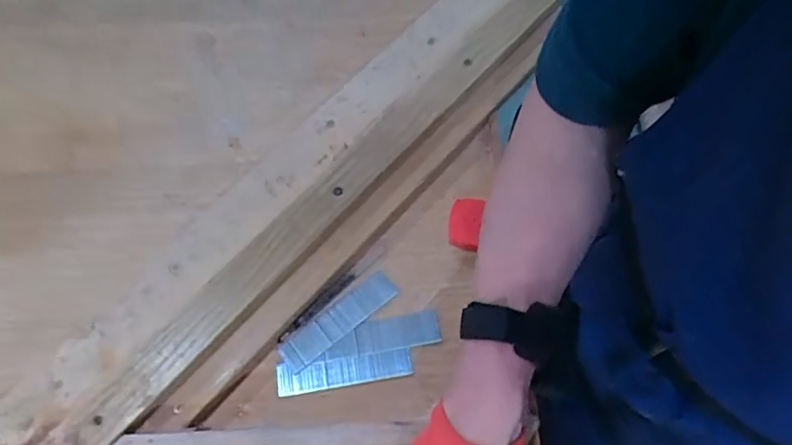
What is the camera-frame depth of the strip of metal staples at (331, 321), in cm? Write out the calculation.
Edge pixels: (285, 362), (389, 279)
Real span across the line of sight ~ 11.7 cm
Span in the image = sqrt((389 - 285)**2 + (362 - 279)**2) = 133 px
Focal length ~ 540 px
Distance from the camera = focal length * real span / span in the image = 540 * 11.7 / 133 = 47.5 cm
